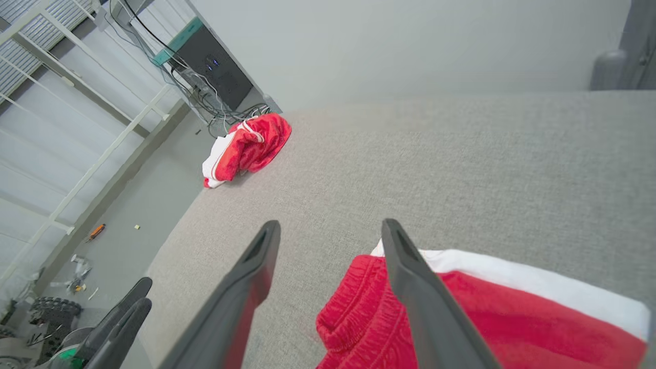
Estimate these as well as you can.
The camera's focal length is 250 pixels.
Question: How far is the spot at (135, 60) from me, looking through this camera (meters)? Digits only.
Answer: 2.10

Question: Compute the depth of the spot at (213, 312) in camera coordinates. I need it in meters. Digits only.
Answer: 0.07

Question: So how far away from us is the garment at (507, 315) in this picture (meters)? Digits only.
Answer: 0.13

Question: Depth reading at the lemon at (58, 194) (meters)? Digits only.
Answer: Not found

